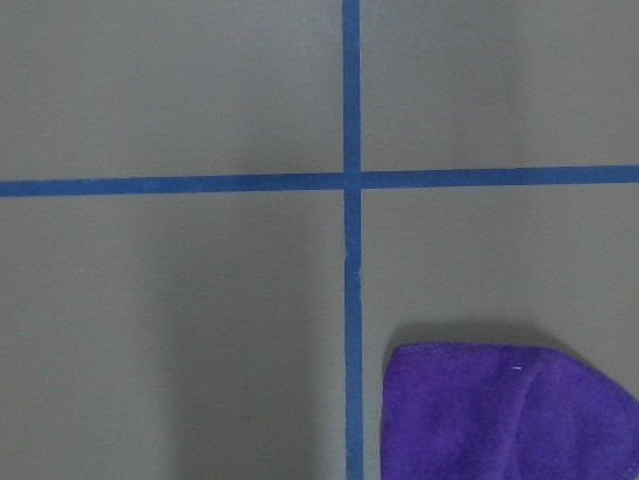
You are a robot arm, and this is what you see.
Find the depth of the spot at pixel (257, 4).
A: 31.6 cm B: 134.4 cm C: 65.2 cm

A

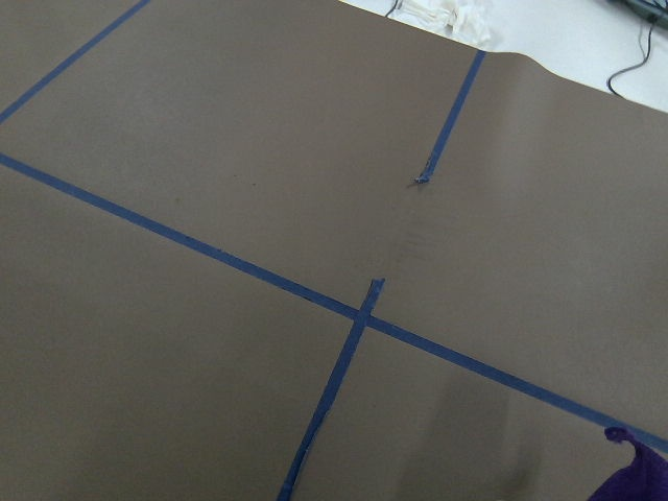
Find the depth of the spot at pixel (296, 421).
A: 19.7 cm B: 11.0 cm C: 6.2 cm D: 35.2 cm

D

